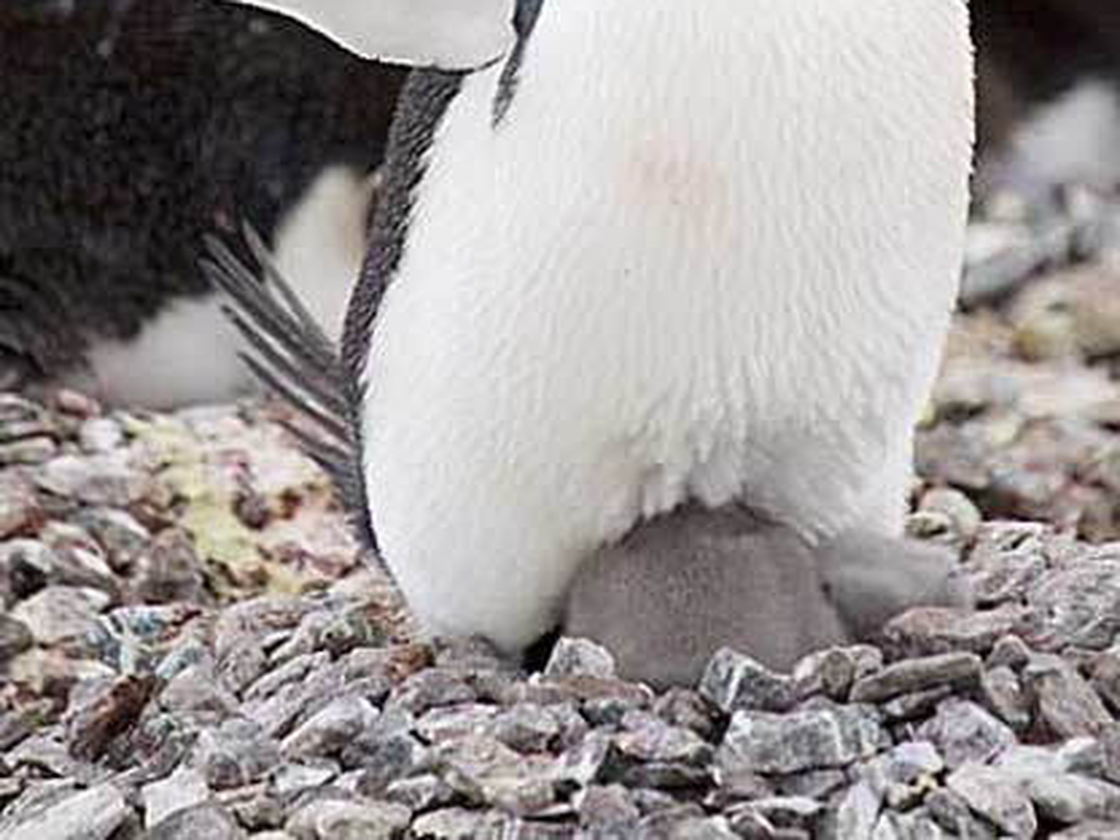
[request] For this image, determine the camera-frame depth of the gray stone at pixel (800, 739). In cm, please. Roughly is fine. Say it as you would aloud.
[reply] two hundred five centimetres
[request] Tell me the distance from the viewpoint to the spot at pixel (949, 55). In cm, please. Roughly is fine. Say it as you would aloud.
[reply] two hundred seventeen centimetres
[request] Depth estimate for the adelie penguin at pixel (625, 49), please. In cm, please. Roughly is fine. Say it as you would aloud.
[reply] two hundred ten centimetres
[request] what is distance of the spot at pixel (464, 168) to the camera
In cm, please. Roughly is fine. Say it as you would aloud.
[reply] two hundred seventeen centimetres
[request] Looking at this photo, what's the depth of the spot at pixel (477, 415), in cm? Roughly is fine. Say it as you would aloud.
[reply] two hundred fifteen centimetres
